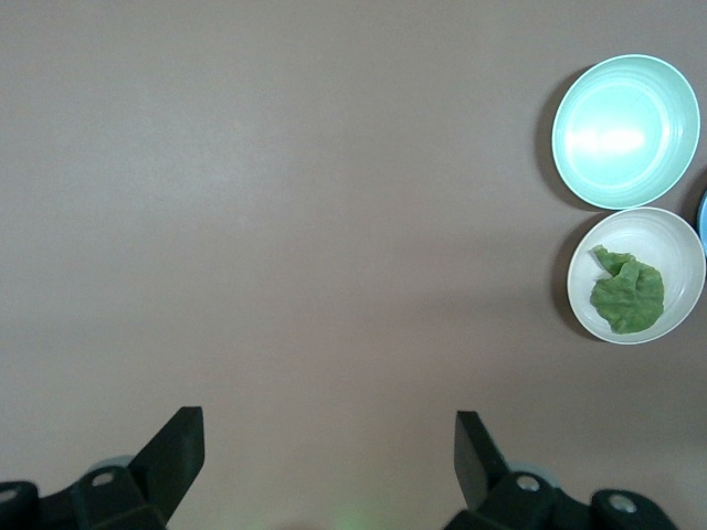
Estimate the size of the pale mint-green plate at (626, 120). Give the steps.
True span ≈ 20.1 cm
Edge pixels: (570, 187), (682, 75)
Span in the image = √((682 - 570)² + (187 - 75)²) = 158 px
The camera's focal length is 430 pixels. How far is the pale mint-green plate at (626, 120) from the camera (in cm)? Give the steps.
Distance from the camera = focal length × true span / span in the image = 430 × 20.1 / 158 = 54.7 cm
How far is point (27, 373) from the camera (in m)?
0.63
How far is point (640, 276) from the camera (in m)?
0.60
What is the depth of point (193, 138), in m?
0.58
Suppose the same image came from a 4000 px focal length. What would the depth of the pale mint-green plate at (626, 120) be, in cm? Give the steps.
Distance from the camera = focal length × true span / span in the image = 4000 × 20.1 / 158 = 508.9 cm
